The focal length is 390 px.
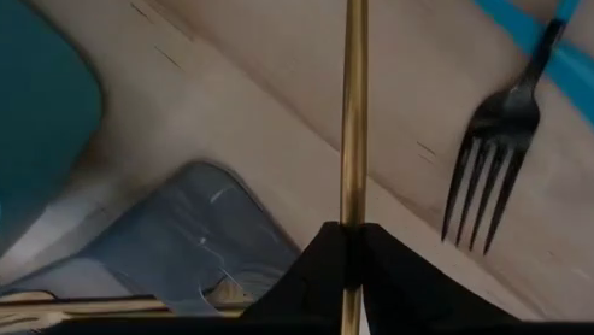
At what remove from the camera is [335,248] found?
8.6 cm

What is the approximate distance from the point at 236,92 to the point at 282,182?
0.051 m

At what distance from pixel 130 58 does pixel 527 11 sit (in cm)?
17.1

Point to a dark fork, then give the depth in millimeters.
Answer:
(492, 174), 159 millimeters

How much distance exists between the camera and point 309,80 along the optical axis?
0.167 metres

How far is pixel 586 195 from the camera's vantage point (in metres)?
0.150

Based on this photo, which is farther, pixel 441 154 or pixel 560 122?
pixel 441 154

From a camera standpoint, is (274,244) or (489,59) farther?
(274,244)

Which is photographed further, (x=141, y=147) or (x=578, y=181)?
(x=141, y=147)

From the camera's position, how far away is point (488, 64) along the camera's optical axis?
13.8cm

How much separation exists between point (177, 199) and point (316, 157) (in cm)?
7.9

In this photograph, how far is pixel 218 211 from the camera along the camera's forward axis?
212mm

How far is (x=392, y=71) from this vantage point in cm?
15.2

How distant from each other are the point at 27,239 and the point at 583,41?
1.282 ft

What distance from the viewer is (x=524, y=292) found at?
0.607 feet

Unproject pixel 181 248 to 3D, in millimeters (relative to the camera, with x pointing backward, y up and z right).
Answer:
(-195, -40, -57)

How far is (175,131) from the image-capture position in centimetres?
21.0

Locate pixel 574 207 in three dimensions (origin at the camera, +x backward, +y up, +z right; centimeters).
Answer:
(-15.4, -1.7, 11.6)
